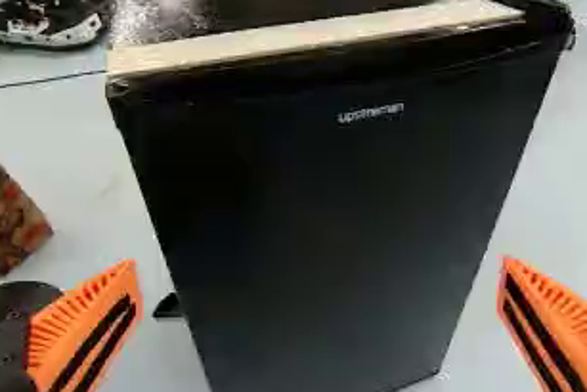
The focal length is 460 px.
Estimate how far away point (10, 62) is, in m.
2.07
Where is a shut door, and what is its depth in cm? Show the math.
Position in the image: (345, 211)
Endpoints: (169, 267), (523, 144)
Apparent span = √((523 − 169)² + (267 − 144)²) = 375 px
Real span ≈ 44.1 cm
Distance = focal length × real span / apparent span = 460 × 44.1 / 375 = 54.1 cm
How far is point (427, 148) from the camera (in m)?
0.51
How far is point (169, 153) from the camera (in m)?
0.40
